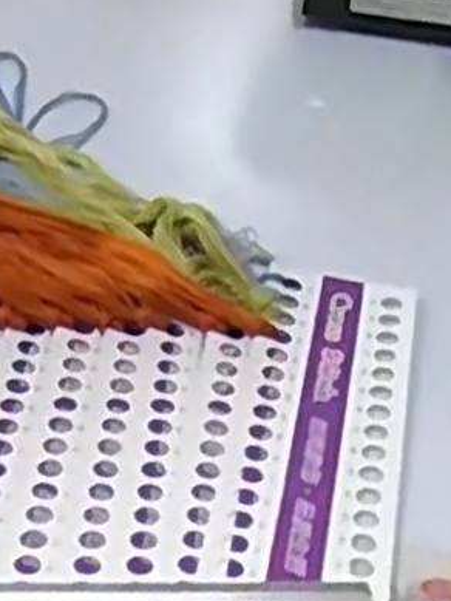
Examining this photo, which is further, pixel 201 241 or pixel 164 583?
pixel 201 241

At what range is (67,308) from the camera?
0.589 m

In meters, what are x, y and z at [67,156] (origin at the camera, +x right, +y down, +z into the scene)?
(-0.101, -0.091, 0.696)

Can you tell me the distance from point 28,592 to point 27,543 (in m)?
0.026

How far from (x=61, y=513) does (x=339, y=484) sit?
0.133m

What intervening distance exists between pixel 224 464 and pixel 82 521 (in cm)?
7.5

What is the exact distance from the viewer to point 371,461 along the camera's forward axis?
0.542 metres

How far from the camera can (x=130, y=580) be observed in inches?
19.09

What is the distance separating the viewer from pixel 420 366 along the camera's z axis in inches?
23.23

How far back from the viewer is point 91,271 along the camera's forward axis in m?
0.601

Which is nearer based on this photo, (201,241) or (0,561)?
(0,561)

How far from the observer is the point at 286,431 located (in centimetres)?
55.3

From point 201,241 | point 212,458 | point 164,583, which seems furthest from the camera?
point 201,241

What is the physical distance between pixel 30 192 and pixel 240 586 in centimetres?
29.2

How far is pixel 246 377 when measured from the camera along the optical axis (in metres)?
0.574

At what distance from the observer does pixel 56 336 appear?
1.912 ft

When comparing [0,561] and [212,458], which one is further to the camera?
[212,458]

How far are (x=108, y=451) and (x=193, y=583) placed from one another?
0.276 feet

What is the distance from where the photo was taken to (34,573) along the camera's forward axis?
484 mm

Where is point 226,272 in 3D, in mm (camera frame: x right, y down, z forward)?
(0, -15, 609)

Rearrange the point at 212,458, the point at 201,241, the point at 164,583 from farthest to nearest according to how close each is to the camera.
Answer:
the point at 201,241
the point at 212,458
the point at 164,583

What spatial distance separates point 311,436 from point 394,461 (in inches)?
1.68

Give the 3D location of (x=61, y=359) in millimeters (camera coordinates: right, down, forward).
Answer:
(-86, 31, 576)
